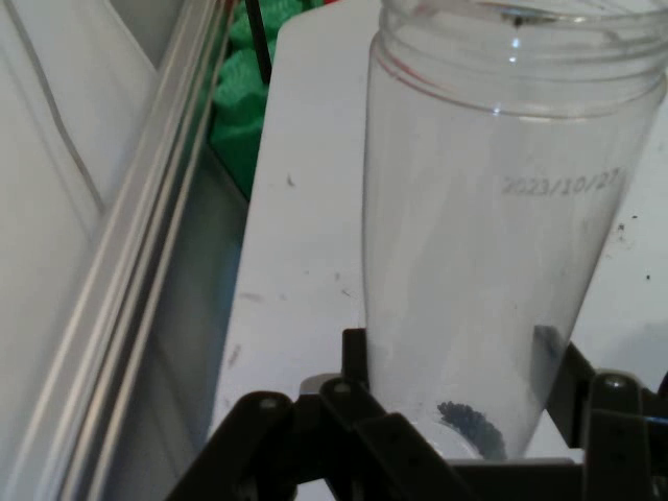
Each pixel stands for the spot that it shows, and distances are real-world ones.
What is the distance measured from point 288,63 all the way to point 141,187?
21.9cm

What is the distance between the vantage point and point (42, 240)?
0.631 m

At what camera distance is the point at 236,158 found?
0.882 m

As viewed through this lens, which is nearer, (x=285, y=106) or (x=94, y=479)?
(x=94, y=479)

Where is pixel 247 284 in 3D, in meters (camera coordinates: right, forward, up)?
(-0.072, 0.529, -0.029)

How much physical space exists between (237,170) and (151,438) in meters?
0.385

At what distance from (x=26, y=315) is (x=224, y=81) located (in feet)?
1.388

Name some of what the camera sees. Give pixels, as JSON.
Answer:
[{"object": "jar", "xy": [491, 252]}]

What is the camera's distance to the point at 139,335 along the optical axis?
61.3 centimetres

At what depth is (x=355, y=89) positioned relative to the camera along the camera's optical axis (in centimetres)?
65.1

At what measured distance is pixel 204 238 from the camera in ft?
3.040

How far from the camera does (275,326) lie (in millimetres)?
490

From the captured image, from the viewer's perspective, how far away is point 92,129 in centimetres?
73.2

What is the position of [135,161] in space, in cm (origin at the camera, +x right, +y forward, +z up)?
(-23.2, 74.0, 10.4)

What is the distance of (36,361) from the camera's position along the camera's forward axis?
586mm

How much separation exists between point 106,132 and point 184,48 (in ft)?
0.632

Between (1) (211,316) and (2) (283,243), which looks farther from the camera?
(1) (211,316)
